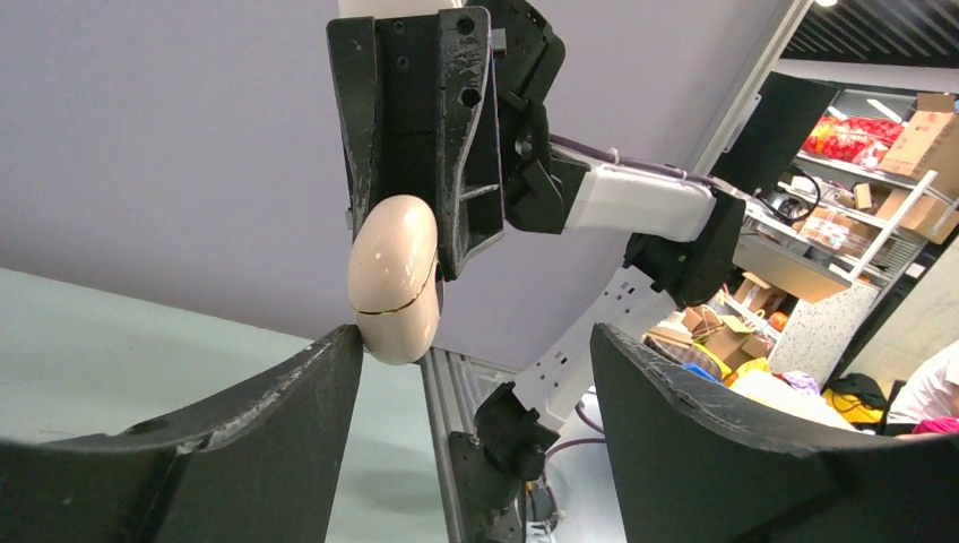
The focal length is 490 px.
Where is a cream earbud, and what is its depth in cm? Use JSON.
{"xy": [390, 289], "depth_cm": 13.5}
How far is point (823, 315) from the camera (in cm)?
344.2
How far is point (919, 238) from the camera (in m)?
3.334
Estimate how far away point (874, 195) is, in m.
3.426
